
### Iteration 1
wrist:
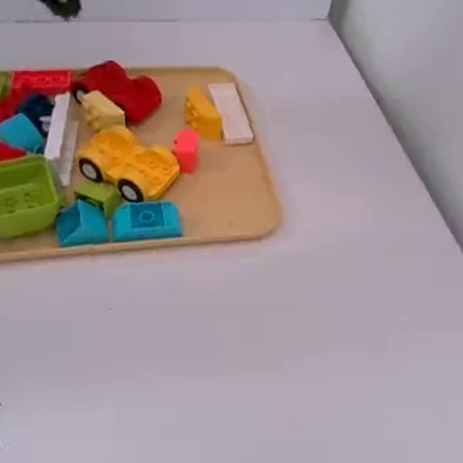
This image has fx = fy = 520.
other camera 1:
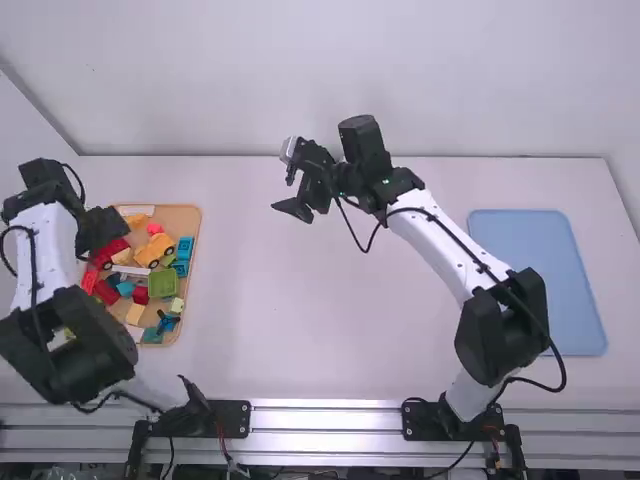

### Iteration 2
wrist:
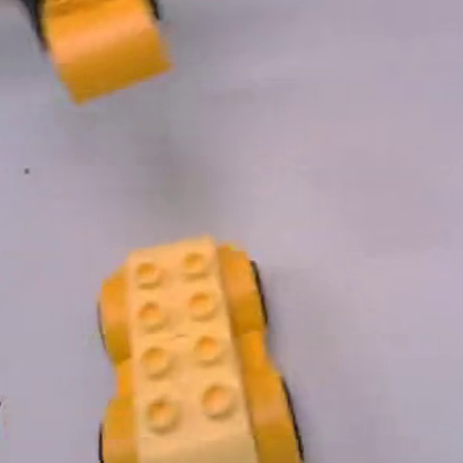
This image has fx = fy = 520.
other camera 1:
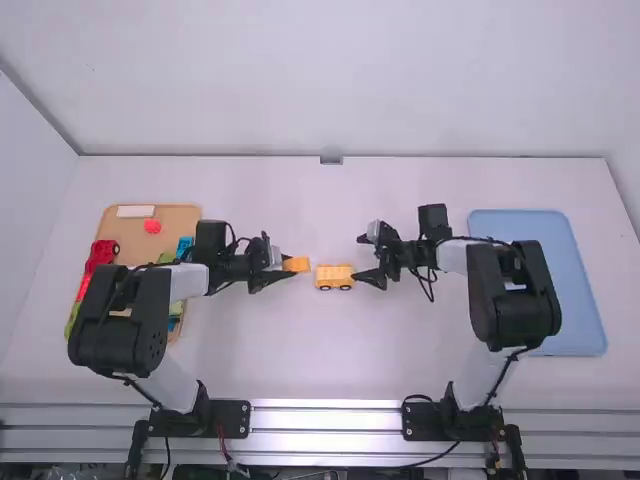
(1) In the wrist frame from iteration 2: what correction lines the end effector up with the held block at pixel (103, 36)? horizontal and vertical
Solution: You point straight at the held block at pixel (103, 36) after moving 4.2 cm to the left and 5.4 cm up.
